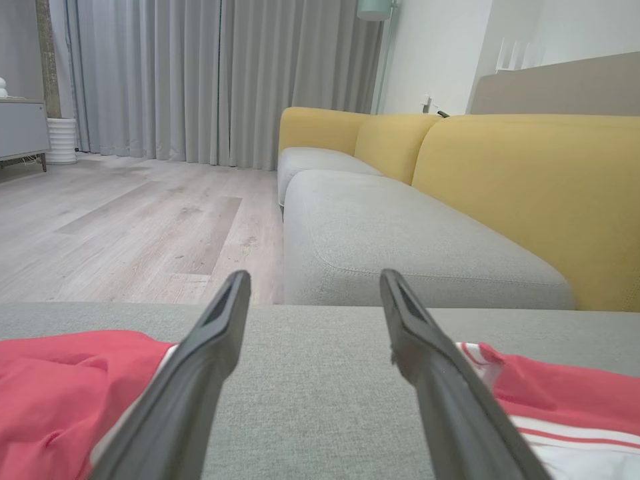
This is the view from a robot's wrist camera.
I'd like the distance from the camera to the surface at (x=601, y=233). Use a full sentence.
The surface at (x=601, y=233) sits 0.66m from the camera.

I'd like the distance from the camera to the surface at (x=296, y=375). Use a full sentence.
The surface at (x=296, y=375) sits 0.25m from the camera.

I'd like the distance from the camera to the surface at (x=53, y=108). Use a full sentence.
The surface at (x=53, y=108) sits 2.48m from the camera.

I'd like the distance from the camera to the surface at (x=244, y=426). Use a full sentence.
The surface at (x=244, y=426) sits 0.20m from the camera.

I'd like the distance from the camera to the surface at (x=134, y=99). Use a full sentence.
The surface at (x=134, y=99) sits 3.14m from the camera.

